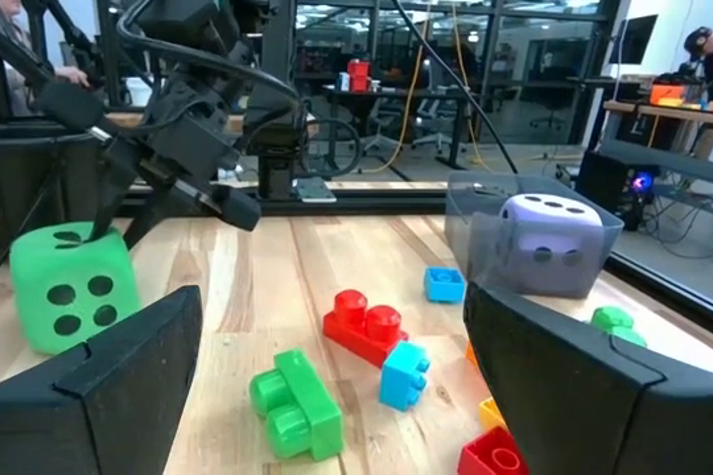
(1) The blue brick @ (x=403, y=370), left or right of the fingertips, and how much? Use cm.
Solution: Right: 5.5cm
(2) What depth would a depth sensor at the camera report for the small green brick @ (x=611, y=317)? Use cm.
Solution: 32.9cm
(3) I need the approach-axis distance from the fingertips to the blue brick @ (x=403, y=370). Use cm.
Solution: 13.3cm
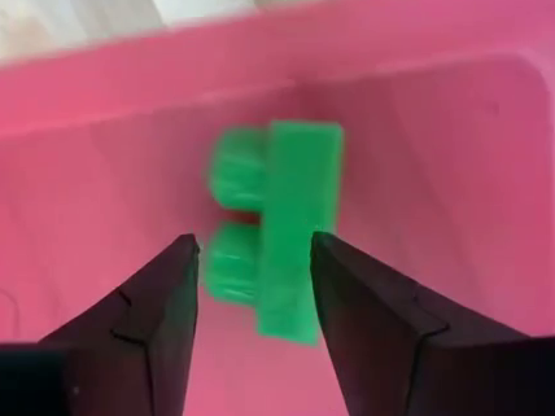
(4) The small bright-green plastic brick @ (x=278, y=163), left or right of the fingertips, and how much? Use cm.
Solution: Right: 0.7cm
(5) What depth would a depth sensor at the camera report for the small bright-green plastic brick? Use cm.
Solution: 13.2cm
